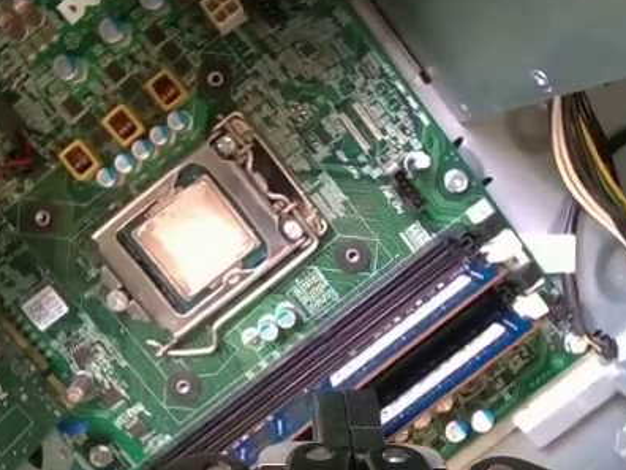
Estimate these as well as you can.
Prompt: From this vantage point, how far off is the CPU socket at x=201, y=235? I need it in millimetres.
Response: 207 mm.

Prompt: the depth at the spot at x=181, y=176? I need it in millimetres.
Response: 206 mm.

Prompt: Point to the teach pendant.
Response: Not in frame.

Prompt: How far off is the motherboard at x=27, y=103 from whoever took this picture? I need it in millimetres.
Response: 206 mm.

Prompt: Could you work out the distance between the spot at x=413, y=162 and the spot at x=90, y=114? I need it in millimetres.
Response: 109 mm.

